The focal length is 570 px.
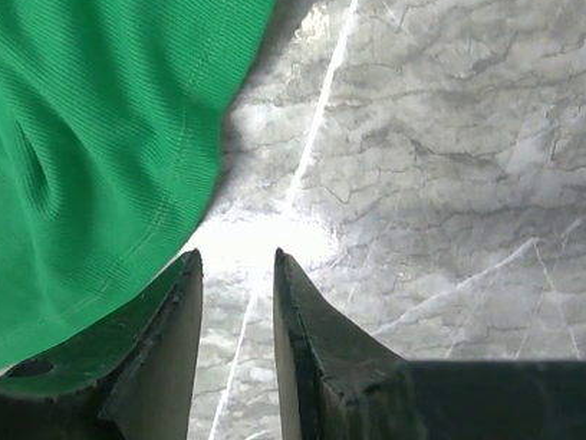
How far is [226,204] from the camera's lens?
0.723ft

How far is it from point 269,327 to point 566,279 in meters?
0.110

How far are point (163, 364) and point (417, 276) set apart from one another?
5.20 inches

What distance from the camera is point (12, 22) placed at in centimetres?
19.2

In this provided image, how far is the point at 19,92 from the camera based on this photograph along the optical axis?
0.644 feet

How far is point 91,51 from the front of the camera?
192 millimetres

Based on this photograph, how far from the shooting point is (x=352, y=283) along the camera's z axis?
21.6 centimetres

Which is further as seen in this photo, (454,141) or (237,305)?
(237,305)

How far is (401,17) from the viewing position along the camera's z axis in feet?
0.612

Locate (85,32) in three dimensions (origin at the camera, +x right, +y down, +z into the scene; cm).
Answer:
(-7.3, -6.6, 19.1)

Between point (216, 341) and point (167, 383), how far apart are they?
0.141 meters

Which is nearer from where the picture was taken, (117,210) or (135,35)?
(135,35)

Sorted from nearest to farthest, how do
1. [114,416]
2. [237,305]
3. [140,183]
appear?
[114,416] → [140,183] → [237,305]

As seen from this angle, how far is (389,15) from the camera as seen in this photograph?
0.187m

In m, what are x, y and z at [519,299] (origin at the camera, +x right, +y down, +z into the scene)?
(0.079, 0.028, 0.203)

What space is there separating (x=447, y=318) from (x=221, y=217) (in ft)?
0.303

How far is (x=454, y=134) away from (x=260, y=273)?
0.295 ft

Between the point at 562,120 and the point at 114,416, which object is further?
the point at 562,120

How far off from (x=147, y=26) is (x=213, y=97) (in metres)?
0.033

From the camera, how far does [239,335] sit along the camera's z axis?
0.771 ft

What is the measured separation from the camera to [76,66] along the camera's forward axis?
0.626 feet

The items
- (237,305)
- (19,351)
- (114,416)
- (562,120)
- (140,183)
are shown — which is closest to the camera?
(114,416)

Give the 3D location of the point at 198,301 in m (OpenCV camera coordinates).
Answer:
(-0.025, 0.021, 0.150)
